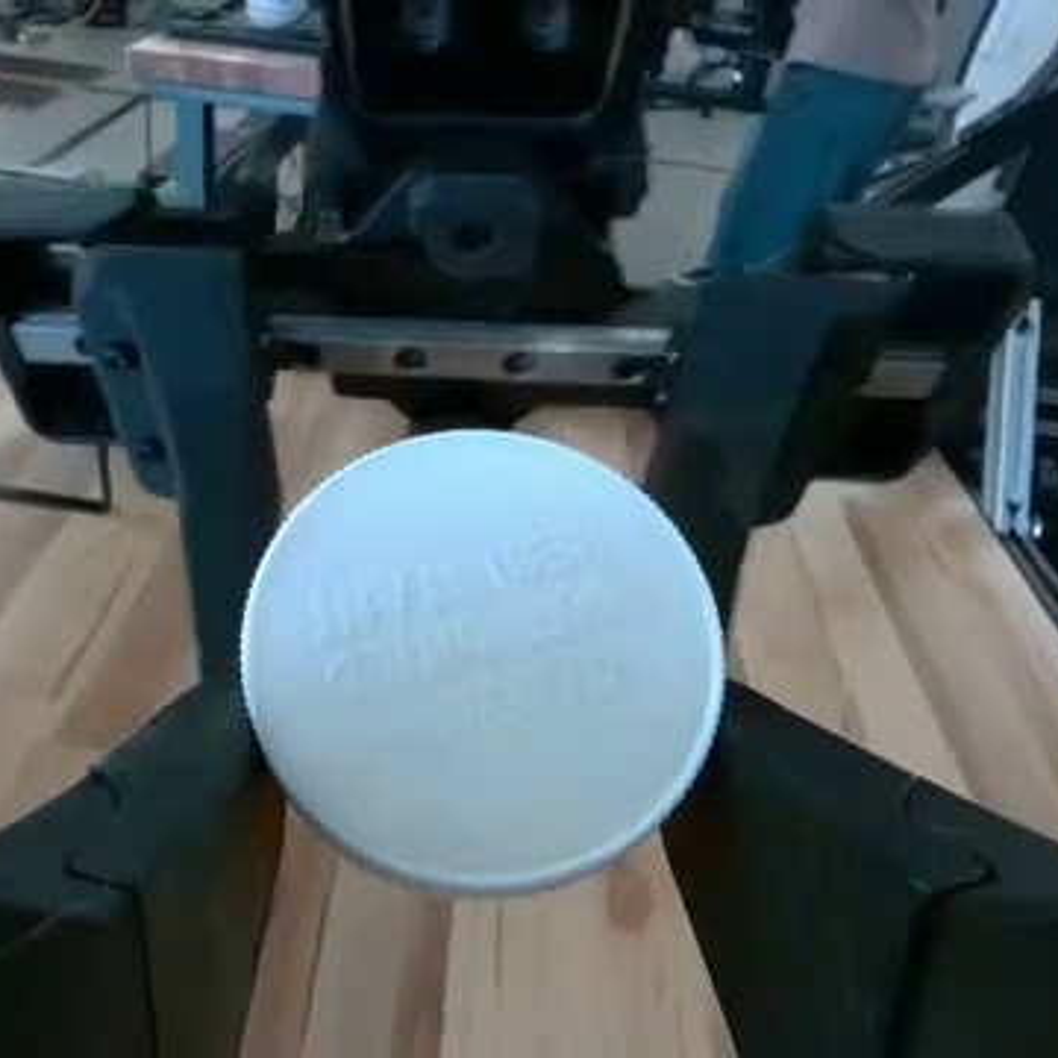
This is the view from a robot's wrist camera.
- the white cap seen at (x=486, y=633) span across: 4 centimeters.
